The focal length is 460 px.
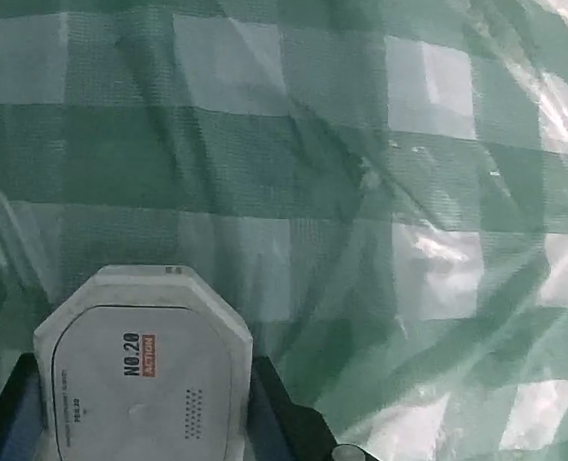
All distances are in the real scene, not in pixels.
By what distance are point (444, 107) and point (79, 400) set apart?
6.06 inches

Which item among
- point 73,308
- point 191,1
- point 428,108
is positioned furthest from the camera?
point 428,108

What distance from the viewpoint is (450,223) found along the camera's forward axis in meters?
0.162

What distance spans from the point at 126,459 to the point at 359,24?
0.155 m

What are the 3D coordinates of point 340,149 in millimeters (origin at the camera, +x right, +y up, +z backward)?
(19, 26, -148)

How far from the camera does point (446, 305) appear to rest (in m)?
0.163

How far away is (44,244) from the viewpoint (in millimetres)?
121

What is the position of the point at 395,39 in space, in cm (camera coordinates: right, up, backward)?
(4.4, 6.7, -15.4)

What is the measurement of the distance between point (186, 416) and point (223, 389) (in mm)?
12

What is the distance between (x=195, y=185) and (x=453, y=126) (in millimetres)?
99

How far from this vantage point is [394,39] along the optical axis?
154mm

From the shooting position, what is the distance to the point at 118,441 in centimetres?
10.3

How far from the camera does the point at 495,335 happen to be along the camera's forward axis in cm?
17.1

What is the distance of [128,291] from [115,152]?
0.045 meters

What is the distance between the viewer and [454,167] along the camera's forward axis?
16.2cm

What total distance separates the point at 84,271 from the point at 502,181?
0.158m

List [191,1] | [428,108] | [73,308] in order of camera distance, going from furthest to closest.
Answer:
1. [428,108]
2. [191,1]
3. [73,308]

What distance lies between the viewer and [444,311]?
0.163 meters

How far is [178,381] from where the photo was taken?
0.107 meters

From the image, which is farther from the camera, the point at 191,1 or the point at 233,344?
the point at 191,1

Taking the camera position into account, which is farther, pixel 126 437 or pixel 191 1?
pixel 191 1

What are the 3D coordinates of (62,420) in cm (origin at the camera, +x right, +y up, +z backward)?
(-5.4, -4.9, -10.0)

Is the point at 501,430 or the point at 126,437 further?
the point at 501,430
